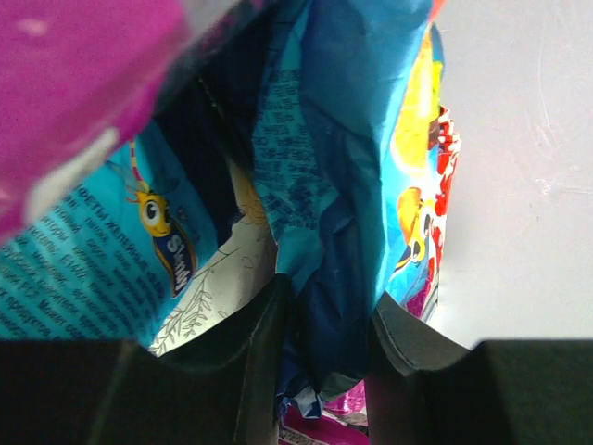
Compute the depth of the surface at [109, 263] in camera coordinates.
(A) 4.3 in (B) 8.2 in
A
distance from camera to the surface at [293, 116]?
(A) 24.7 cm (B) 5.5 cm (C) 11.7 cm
C
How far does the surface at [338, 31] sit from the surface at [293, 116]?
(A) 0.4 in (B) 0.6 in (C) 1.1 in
C
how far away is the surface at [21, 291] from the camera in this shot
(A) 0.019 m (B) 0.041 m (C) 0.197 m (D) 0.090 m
D
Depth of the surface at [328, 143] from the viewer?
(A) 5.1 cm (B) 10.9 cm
B
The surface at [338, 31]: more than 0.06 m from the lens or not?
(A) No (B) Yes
B
